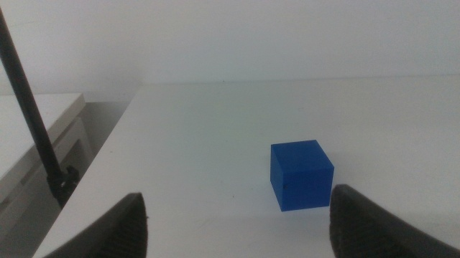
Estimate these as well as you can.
the dark pole at 32,129 lateral side = left
TCP to the dark pole at 32,129 along tool axis = 0.315m
